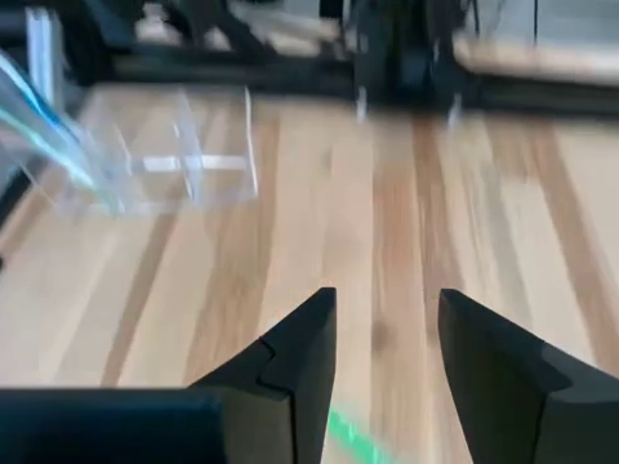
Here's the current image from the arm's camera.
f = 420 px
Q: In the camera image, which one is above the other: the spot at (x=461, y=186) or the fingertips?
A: the spot at (x=461, y=186)
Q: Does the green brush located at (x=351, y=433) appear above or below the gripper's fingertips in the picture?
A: below
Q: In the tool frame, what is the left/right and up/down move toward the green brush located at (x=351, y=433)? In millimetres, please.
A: left 8, down 165
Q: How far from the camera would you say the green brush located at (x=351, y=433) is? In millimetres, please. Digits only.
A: 276
